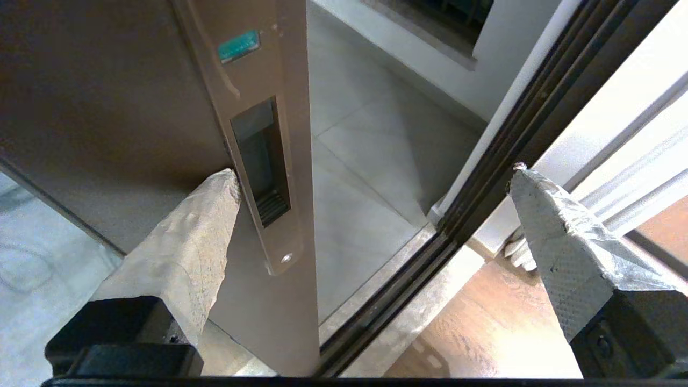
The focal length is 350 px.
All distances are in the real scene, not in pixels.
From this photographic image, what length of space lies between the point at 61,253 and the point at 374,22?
1.592 meters

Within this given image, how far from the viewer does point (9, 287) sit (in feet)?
3.619

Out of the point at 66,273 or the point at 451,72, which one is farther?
the point at 451,72

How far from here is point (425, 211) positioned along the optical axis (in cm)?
141.3

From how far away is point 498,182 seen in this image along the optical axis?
3.026 ft

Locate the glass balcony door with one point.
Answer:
(134,97)

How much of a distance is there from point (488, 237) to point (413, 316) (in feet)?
1.247

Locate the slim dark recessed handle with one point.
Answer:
(260, 160)

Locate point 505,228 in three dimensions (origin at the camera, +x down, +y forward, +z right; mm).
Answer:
(94, 1091, 499)

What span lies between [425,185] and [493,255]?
39.1cm

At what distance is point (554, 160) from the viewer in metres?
0.813

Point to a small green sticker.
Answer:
(239, 45)

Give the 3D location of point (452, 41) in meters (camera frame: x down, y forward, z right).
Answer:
(-0.682, 1.511, 0.461)

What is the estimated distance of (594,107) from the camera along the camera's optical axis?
2.270ft

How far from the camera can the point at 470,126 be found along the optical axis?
5.420 ft

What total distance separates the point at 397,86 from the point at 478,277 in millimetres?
964

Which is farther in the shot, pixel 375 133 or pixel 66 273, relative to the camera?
pixel 375 133

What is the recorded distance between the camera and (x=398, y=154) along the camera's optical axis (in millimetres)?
1507

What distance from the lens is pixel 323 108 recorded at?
156.4 centimetres

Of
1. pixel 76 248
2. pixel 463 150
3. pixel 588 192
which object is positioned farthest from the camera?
pixel 463 150
